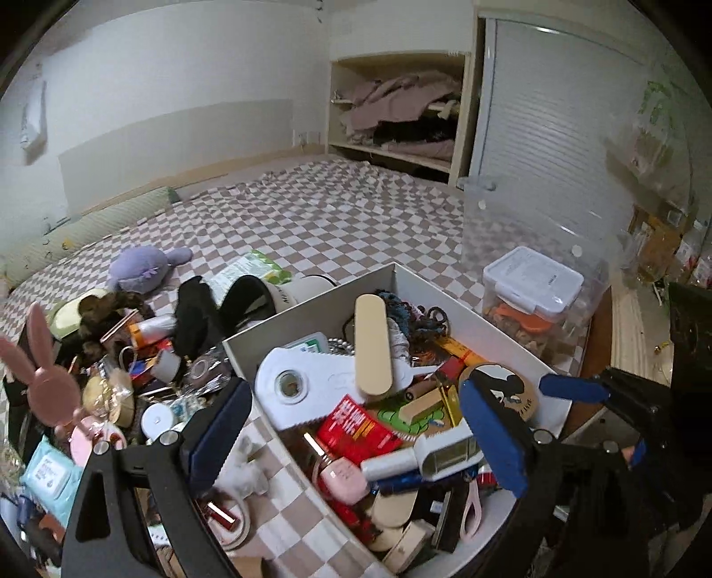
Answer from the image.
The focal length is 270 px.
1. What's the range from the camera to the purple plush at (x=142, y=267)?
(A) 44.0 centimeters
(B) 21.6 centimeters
A
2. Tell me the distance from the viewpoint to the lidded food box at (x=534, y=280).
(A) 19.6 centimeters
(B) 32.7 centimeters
B
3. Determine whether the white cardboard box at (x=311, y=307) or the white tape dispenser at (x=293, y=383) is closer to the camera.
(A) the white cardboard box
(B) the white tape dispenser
B
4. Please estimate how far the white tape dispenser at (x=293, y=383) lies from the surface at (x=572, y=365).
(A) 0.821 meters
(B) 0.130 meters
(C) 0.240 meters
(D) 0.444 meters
D
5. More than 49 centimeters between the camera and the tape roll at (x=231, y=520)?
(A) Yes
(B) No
B
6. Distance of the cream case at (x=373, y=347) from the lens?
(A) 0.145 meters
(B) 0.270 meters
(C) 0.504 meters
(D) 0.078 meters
B
